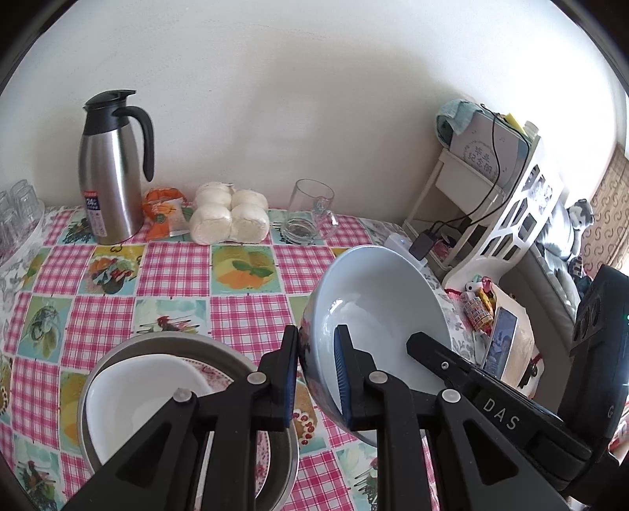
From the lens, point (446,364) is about thirteen centimetres away.
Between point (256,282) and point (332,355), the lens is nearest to point (332,355).
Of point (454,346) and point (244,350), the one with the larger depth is point (454,346).
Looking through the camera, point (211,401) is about seven centimetres away.
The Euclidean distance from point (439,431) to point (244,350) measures twenty-nine centimetres.
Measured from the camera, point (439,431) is six centimetres away.
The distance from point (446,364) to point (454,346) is thirty-eight centimetres.
